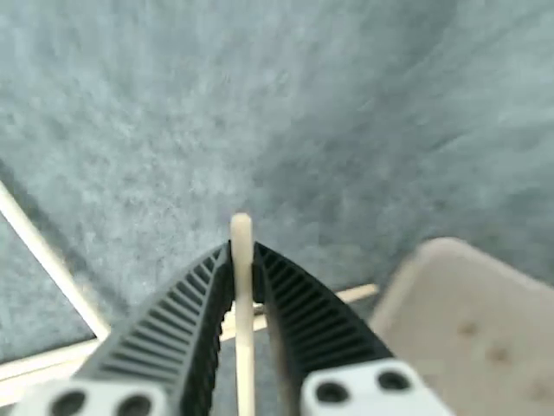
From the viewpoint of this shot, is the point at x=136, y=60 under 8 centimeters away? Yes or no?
No

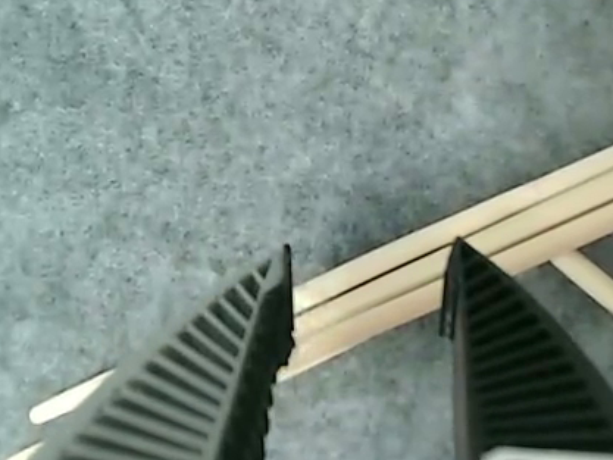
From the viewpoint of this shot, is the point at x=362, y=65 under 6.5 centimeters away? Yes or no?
No

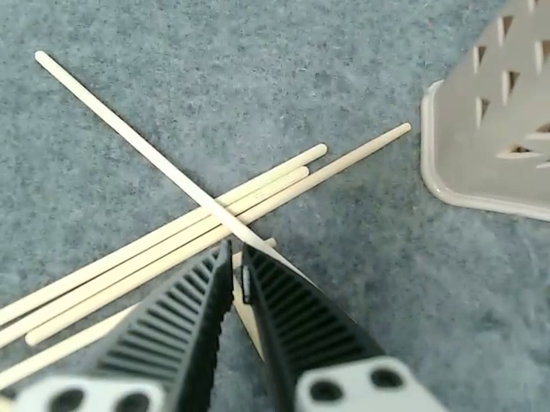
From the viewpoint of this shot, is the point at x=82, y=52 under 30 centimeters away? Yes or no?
Yes

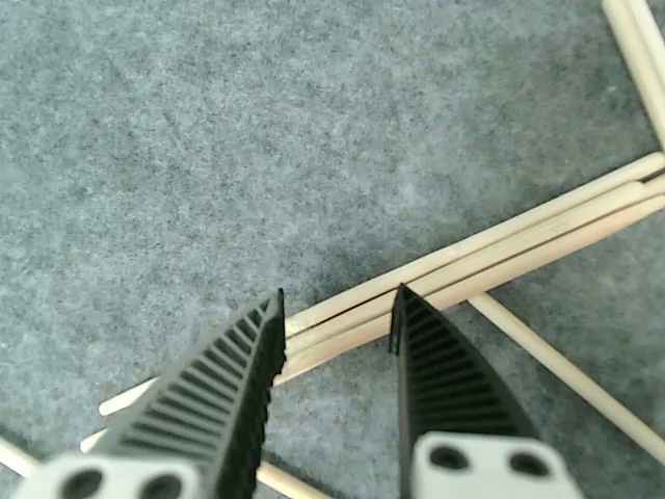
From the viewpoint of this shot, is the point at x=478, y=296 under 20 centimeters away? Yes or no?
Yes

